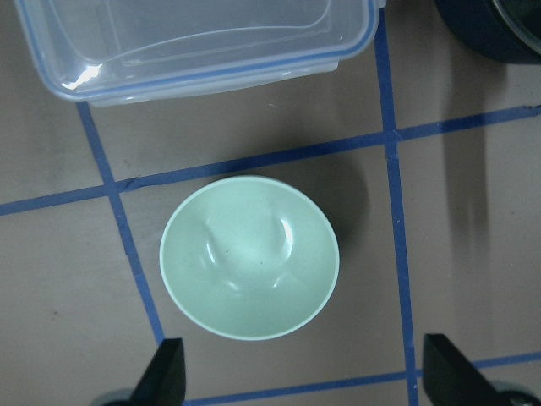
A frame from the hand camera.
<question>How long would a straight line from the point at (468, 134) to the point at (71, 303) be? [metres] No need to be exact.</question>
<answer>0.38 metres</answer>
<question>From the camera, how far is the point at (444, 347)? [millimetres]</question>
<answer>132 millimetres</answer>
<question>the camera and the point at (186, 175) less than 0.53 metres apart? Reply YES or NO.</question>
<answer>YES</answer>
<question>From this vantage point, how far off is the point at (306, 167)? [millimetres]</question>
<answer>327 millimetres</answer>
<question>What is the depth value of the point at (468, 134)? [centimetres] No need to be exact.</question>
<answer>32 centimetres</answer>
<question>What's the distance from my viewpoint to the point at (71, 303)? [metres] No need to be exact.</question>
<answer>0.37 metres</answer>
